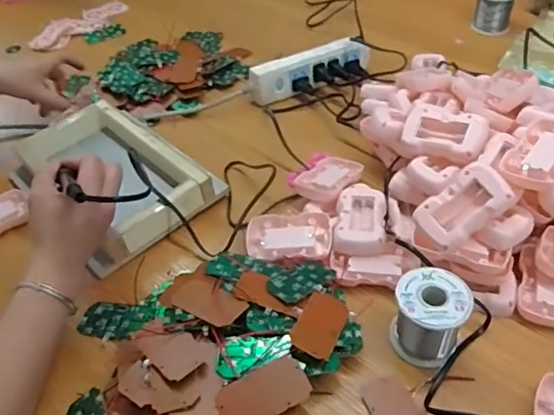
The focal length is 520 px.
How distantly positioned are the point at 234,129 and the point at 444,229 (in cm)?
35.6

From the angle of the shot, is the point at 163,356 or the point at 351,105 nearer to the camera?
the point at 163,356

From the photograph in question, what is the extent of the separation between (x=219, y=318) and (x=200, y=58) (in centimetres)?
52.4

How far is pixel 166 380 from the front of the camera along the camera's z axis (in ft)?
1.387

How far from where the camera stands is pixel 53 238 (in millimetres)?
471

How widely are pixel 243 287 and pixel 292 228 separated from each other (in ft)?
0.326

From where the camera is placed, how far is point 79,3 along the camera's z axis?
113.1 cm

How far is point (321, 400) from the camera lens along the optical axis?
44.6cm

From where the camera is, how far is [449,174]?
0.538 metres

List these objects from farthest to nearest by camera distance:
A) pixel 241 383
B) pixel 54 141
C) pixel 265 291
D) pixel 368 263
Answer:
pixel 54 141 → pixel 368 263 → pixel 265 291 → pixel 241 383

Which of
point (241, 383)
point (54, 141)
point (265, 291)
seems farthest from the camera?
point (54, 141)

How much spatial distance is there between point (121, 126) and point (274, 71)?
225mm

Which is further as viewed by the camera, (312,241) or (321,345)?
(312,241)

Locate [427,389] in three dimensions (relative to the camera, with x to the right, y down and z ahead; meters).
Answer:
(0.127, 0.154, 0.438)

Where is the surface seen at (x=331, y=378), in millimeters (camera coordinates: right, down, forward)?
(48, 150, 459)

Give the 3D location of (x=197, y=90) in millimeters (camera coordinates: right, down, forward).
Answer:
(-120, -176, 796)

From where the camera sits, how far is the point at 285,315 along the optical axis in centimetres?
46.5

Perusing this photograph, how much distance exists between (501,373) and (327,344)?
0.152 metres

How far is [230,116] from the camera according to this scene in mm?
759

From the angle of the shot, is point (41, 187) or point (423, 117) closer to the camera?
point (41, 187)

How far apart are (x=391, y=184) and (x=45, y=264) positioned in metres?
0.361

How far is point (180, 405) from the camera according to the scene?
1.350 ft

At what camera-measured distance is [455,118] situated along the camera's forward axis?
55.3cm
